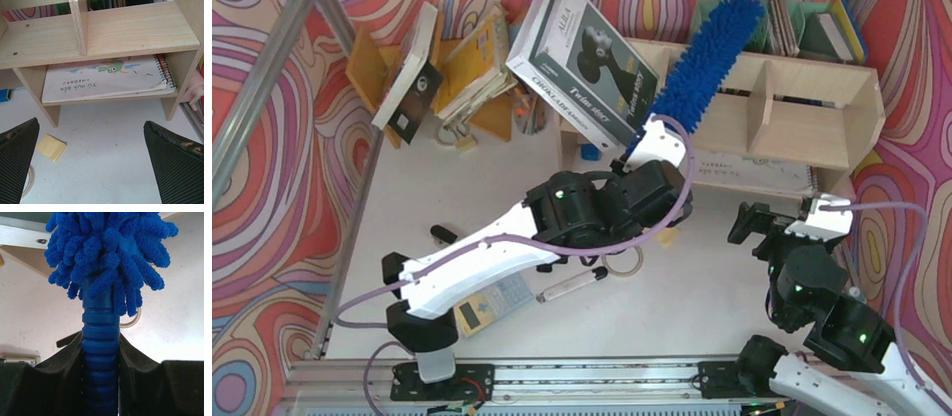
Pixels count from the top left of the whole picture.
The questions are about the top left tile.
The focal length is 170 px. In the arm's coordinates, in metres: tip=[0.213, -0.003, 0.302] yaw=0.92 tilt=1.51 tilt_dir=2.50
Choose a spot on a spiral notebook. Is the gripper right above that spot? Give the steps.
Spiral notebook: at (102, 78)
Going straight down, the gripper lands at: (109, 187)
Offset right in the image ≈ 0.000 m
Offset up in the image ≈ 0.208 m
Image right, in the arm's axes = (cos(yaw), sin(yaw)) = (cos(0.92), sin(0.92)) = (0.606, 0.796)
Image up, in the arm's axes = (-sin(yaw), cos(yaw)) = (-0.796, 0.606)
Move = offset right × image right + offset up × image up = 0.000 × (0.606, 0.796) + 0.208 × (-0.796, 0.606) = (-0.166, 0.126) m
Goal = tip + move = (0.213, -0.003) + (-0.166, 0.126) = (0.047, 0.123) m
Length of the move = √((-0.166)² + 0.126²) = 0.208 m
Lined up (within 0.02 m)? 0.208 ≥ 0.02, so no
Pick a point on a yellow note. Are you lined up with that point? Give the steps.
Yellow note: at (50, 146)
Going straight down, the gripper lands at: (109, 187)
Offset right in the image ≈ -0.154 m
Offset up in the image ≈ 0.100 m
Image right, in the arm's axes = (cos(yaw), sin(yaw)) = (cos(0.92), sin(0.92)) = (0.606, 0.796)
Image up, in the arm's axes = (-sin(yaw), cos(yaw)) = (-0.796, 0.606)
Move = offset right × image right + offset up × image up = -0.154 × (0.606, 0.796) + 0.100 × (-0.796, 0.606) = (-0.173, -0.062) m
Goal = tip + move = (0.213, -0.003) + (-0.173, -0.062) = (0.040, -0.065) m
Length of the move = √((-0.173)² + (-0.062)²) = 0.184 m
Lined up (within 0.02 m)? 0.184 ≥ 0.02, so no
